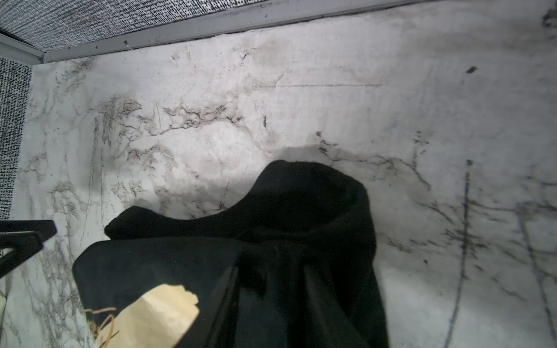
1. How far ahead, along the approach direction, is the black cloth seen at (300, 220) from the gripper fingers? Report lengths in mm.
About 31 millimeters.
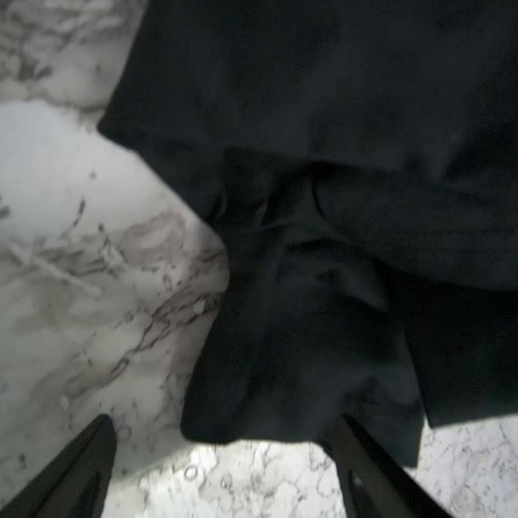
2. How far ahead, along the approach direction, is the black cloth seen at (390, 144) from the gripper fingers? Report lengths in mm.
About 28 millimeters.
